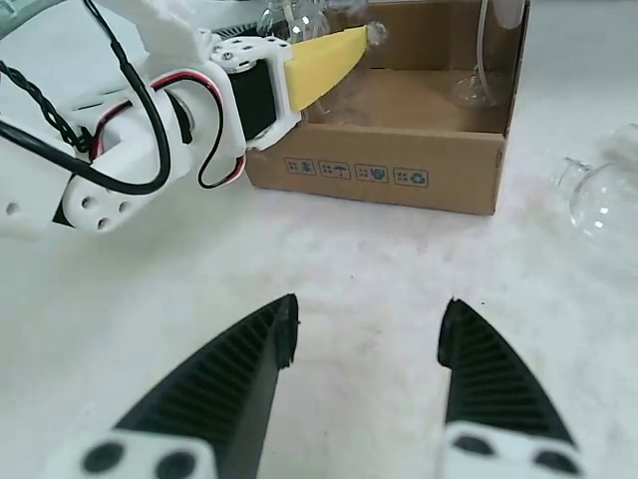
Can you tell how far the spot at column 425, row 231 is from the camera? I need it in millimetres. 266 mm
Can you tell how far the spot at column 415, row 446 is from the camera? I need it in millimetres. 189 mm
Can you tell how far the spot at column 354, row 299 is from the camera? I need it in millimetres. 245 mm
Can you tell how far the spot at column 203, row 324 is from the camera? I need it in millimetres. 250 mm
